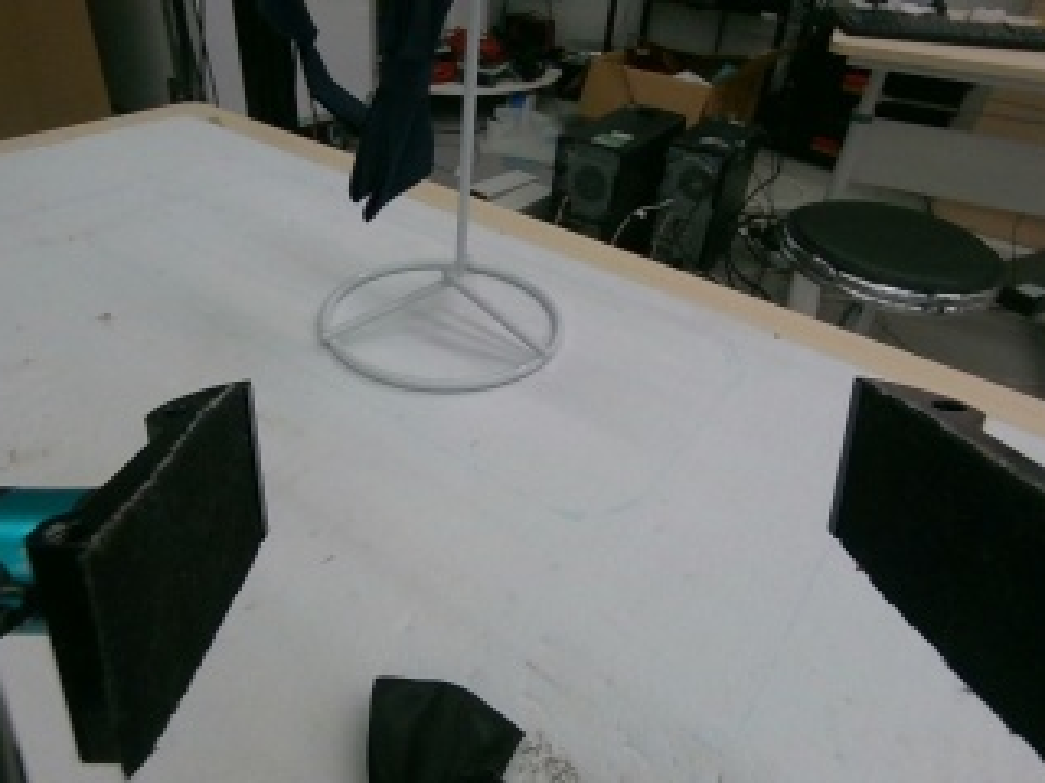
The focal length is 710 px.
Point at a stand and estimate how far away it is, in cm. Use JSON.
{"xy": [380, 367], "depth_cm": 36.9}
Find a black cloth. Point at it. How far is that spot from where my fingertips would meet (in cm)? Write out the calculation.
Where the fingertips would meet: at (529, 431), depth ≈ 11.2 cm
Black cloth: at (442, 742), depth ≈ 20.2 cm
Forward = object depth - fingertip depth = 20.2 - 11.2 = 9.0 cm
Right of the fingertips ≈ -1.8 cm
Down from the fingertips ≈ 9.4 cm
Total distance = √(forward² + right² + down²) = √(9.0² + (-1.8)² + 9.4²) = 13.1 cm
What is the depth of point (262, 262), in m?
0.456
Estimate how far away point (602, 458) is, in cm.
32.0
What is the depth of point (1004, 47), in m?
1.190
